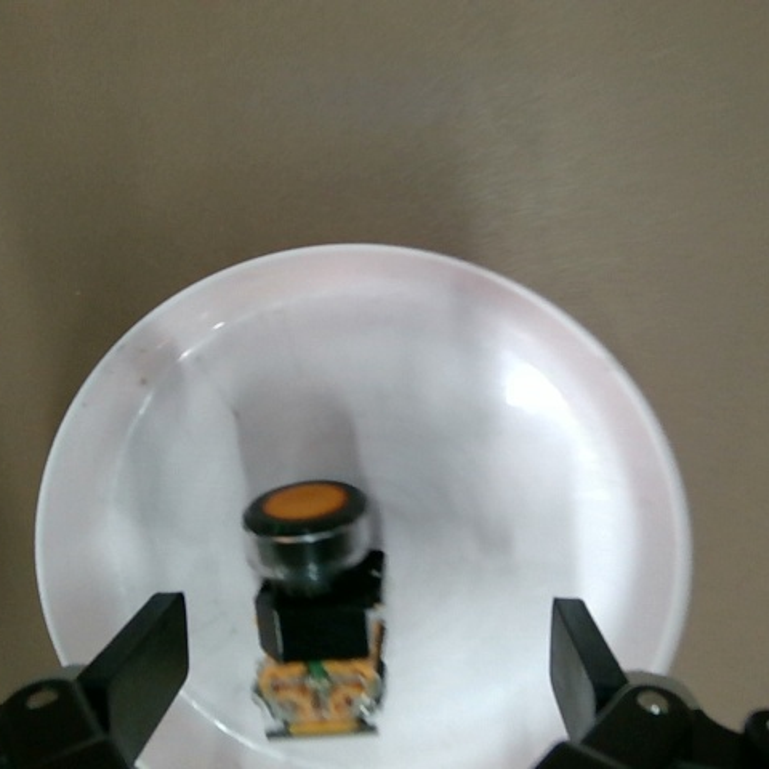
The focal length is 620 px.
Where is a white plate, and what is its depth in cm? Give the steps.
Location: (540, 450)
Edge pixels: (39, 507), (686, 507)
Apparent span = 686 - 39 = 647 px
Actual span ≈ 18.3 cm
Distance from the camera = focal length × actual span / apparent span = 620 × 18.3 / 647 = 17.5 cm
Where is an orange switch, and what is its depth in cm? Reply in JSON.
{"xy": [313, 603], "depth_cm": 16.2}
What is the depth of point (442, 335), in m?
0.176
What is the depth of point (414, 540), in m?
0.190
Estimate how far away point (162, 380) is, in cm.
17.7
